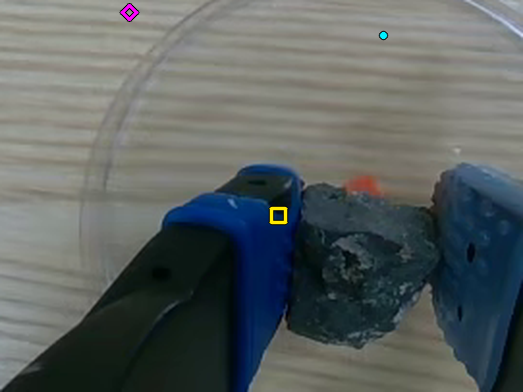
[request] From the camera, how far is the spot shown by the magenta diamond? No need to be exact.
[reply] Approximately 6 in
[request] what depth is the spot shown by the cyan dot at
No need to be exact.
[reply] Approximately 5 in
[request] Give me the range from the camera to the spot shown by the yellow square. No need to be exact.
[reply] Approximately 5 in
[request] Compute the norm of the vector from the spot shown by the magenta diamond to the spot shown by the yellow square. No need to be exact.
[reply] Approximately 2 in
